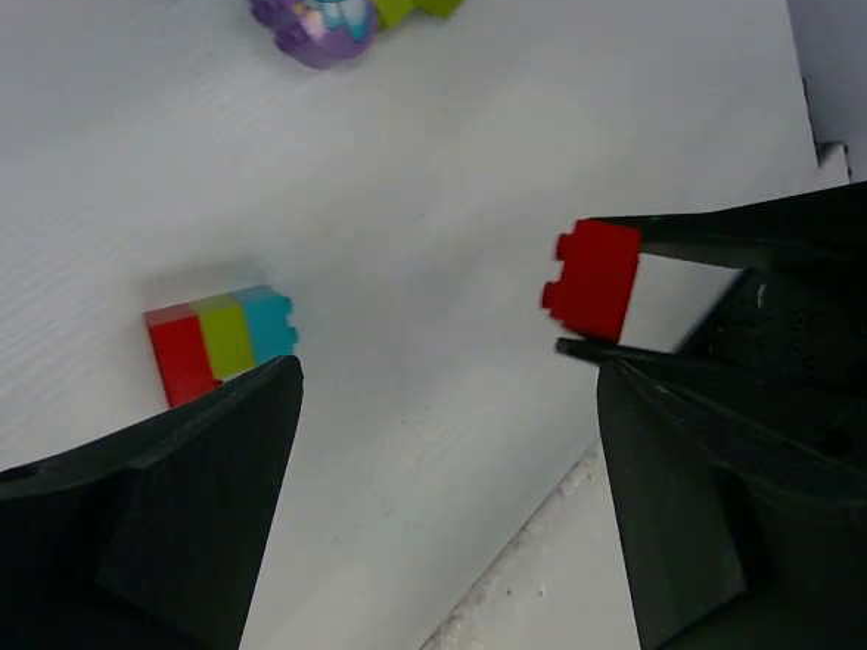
The distance from the camera to the lime green lego at (224, 326) is 25.8 centimetres.
Depth-wise, along the approach, the small red plastic brick at (587, 299) lies in front of the fingers by 2.7 centimetres.
Measured against the claw, the lime green lego at (224, 326) lies left.
In the photo, the small red plastic brick at (587, 299) is found to the right of the gripper.
